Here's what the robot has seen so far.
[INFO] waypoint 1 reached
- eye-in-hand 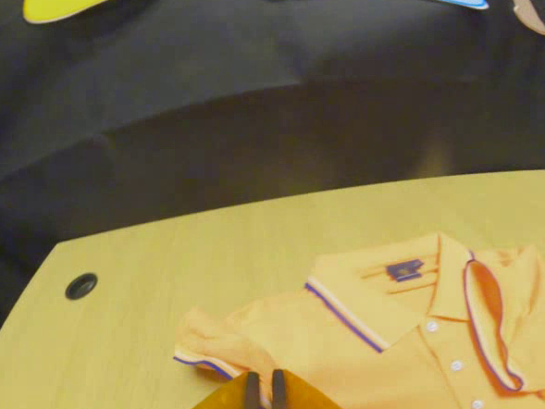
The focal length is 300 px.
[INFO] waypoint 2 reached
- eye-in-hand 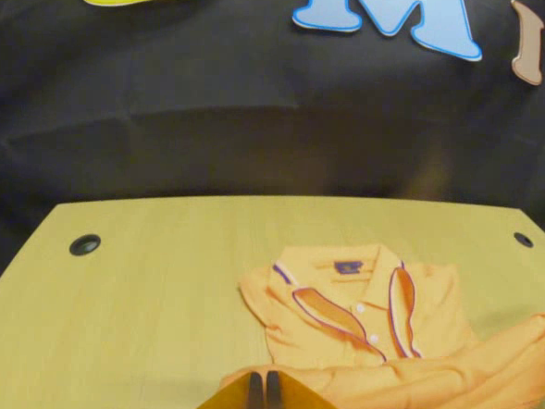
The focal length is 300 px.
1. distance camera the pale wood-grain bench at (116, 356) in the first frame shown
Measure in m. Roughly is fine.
By my estimate, the pale wood-grain bench at (116, 356) in the first frame shown is 0.22m from the camera.
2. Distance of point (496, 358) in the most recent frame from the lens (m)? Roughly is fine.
Measured from the camera, point (496, 358) in the most recent frame is 0.20m away.
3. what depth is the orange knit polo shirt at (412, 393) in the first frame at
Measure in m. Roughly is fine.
The orange knit polo shirt at (412, 393) in the first frame sits 0.15m from the camera.
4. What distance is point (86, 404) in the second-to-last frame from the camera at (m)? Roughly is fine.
The distance from the camera to point (86, 404) in the second-to-last frame is 0.16m.
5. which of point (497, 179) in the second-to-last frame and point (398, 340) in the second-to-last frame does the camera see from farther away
In terms of distance to the camera, between point (497, 179) in the second-to-last frame and point (398, 340) in the second-to-last frame the larger belongs to point (497, 179) in the second-to-last frame.
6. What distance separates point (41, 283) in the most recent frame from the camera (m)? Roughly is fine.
Point (41, 283) in the most recent frame sits 0.33m from the camera.
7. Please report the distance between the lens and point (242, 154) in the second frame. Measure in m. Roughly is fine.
By my estimate, point (242, 154) in the second frame is 0.56m from the camera.
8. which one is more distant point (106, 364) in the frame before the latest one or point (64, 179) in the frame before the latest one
Ranking point (106, 364) in the frame before the latest one and point (64, 179) in the frame before the latest one by depth, the farther comes out as point (64, 179) in the frame before the latest one.
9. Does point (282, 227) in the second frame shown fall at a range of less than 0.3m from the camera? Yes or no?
No
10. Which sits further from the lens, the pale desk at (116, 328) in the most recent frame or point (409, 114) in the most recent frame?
When point (409, 114) in the most recent frame and the pale desk at (116, 328) in the most recent frame are compared by camera distance, the farther is point (409, 114) in the most recent frame.
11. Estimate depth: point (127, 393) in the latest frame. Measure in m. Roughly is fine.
Point (127, 393) in the latest frame appears at a camera distance of 0.21m.
